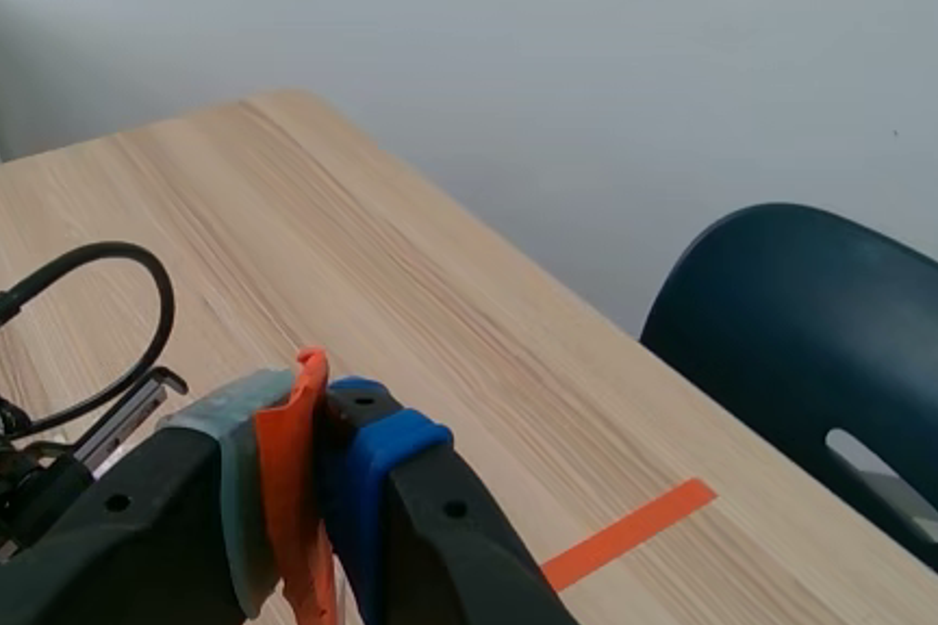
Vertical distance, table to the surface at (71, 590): 36.2 centimeters
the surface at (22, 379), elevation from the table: 0.0 centimeters
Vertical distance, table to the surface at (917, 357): 3.8 centimeters
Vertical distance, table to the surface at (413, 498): 35.3 centimeters
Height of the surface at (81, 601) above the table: 36.1 centimeters
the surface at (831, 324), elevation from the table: 3.0 centimeters
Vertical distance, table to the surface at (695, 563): 0.0 centimeters
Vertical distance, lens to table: 42.6 centimeters
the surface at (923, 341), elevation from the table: 4.6 centimeters
